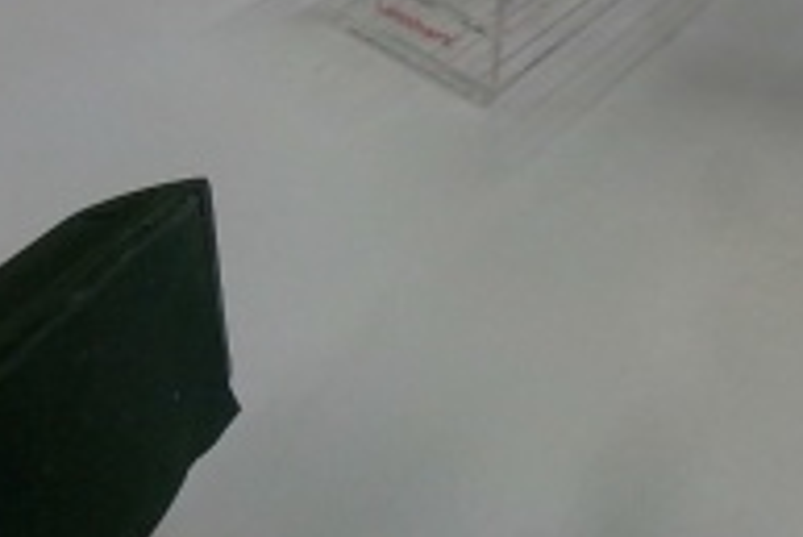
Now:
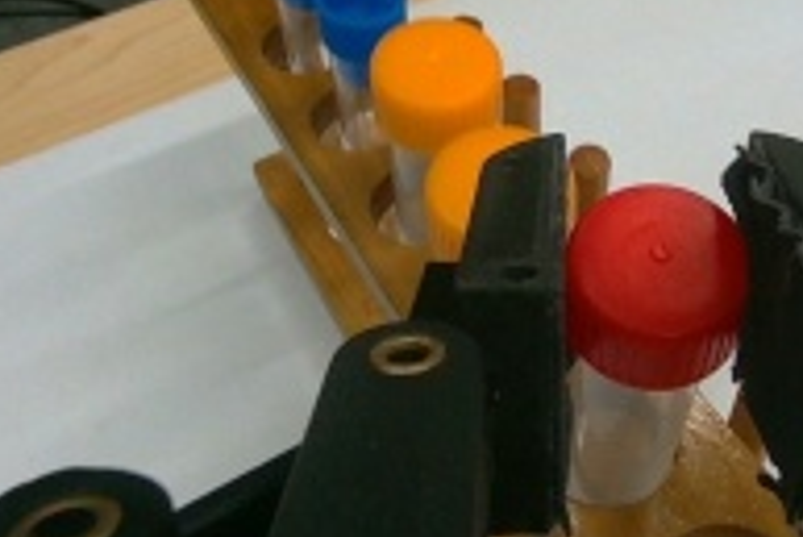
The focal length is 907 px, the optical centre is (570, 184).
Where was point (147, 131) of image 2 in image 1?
out of view
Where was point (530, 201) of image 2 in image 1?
on the gripper
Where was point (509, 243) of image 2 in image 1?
on the gripper
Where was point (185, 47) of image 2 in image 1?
out of view
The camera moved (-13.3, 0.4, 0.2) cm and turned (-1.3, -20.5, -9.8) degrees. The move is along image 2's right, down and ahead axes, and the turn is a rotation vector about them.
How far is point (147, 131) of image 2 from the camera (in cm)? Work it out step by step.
Same point in image 1: out of view, so can't triangulate
Estimated depth ≈ 31.6 cm
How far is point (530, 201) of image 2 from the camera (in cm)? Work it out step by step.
Same point in image 1: it moves with the camera, so can't triangulate
Estimated depth ≈ 9.0 cm
